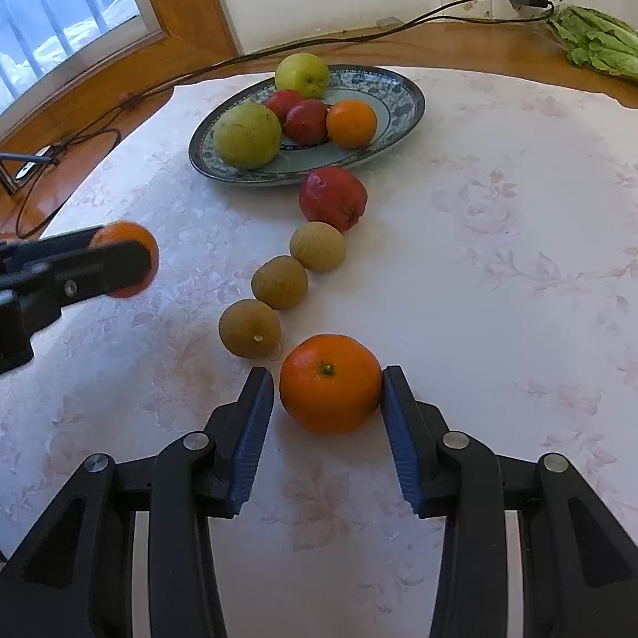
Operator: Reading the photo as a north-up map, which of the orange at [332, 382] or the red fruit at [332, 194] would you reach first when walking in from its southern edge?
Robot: the orange
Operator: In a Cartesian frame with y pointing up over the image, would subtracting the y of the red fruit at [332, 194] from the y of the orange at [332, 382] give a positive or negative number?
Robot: negative
